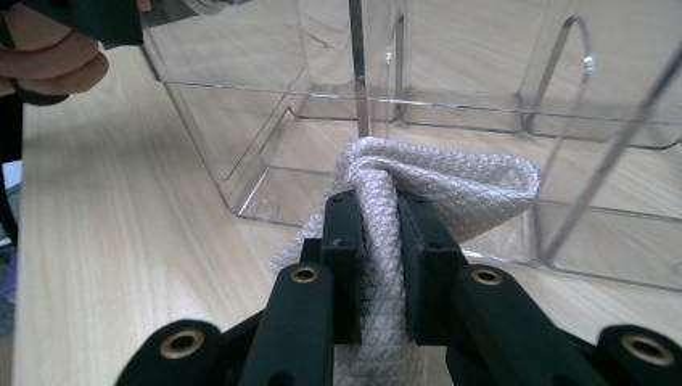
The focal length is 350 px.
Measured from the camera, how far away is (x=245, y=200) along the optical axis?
0.670 feet

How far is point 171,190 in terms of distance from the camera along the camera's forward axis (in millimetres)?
214

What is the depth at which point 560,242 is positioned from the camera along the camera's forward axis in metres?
0.168

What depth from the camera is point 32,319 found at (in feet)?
0.529

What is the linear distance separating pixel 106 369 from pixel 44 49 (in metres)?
0.158

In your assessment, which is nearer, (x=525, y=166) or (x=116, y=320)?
(x=525, y=166)

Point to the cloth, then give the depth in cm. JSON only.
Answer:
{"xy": [459, 185], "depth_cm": 10.4}

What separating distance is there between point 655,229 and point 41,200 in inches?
13.62

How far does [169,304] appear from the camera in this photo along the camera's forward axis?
0.529ft

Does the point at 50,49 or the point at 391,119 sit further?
the point at 391,119

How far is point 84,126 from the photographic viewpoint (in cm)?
27.3

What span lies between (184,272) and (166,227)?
0.035m

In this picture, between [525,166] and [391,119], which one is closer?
[525,166]

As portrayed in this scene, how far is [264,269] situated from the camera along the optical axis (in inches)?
6.71

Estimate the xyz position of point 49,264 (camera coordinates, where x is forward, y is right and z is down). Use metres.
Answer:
(0.183, -0.153, 0.037)

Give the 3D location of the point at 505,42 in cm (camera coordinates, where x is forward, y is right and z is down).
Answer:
(31.6, 15.2, -13.8)

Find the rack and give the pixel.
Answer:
(449, 89)

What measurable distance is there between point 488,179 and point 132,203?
0.199 metres

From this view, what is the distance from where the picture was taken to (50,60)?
0.180m
